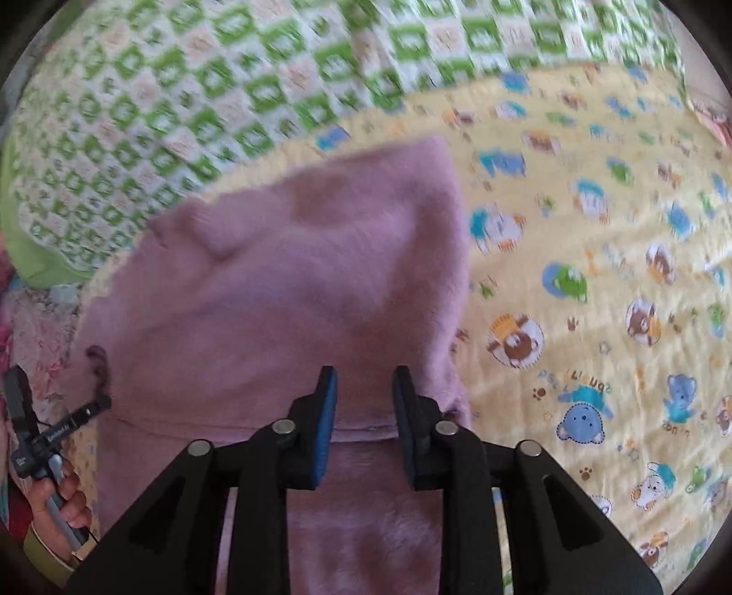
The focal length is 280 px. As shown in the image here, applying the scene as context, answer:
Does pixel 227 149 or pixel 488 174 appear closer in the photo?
pixel 488 174

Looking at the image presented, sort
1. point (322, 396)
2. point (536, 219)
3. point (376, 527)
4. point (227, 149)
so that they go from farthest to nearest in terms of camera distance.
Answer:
1. point (227, 149)
2. point (536, 219)
3. point (376, 527)
4. point (322, 396)

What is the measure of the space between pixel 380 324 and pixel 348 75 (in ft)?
0.824

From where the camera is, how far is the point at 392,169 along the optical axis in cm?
17.6

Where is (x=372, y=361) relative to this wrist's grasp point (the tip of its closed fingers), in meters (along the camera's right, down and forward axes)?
(0.003, -0.004, 0.025)

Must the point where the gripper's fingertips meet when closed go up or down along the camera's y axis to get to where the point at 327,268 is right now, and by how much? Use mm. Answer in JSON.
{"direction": "up", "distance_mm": 58}

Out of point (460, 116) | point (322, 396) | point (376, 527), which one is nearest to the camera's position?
point (322, 396)

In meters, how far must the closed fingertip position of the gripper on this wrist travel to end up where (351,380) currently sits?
0.028

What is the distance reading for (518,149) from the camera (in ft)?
0.555

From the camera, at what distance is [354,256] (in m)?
0.173

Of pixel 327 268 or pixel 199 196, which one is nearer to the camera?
pixel 327 268

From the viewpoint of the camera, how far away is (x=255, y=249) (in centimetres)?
20.8

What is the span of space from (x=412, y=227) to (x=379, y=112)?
161 millimetres

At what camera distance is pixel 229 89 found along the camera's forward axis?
211 millimetres

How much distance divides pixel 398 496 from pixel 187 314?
0.233 m

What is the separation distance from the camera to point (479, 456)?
0.205ft

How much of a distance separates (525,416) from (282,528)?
12.7 centimetres

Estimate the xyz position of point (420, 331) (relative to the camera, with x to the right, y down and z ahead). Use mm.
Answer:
(29, 15, 143)

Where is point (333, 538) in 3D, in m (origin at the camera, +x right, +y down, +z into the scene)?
(-0.018, 0.137, 0.121)

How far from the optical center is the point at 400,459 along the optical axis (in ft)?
0.428

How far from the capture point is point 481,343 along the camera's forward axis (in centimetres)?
14.6

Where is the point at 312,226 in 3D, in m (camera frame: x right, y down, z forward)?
(-0.036, -0.052, 0.188)

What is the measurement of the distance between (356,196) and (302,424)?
14.9 centimetres

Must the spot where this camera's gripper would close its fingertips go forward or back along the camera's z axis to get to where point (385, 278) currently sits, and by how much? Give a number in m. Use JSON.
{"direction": "forward", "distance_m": 0.034}

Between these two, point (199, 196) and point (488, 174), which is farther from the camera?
point (199, 196)

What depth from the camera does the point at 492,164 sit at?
17.2 centimetres

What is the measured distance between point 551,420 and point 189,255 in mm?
324
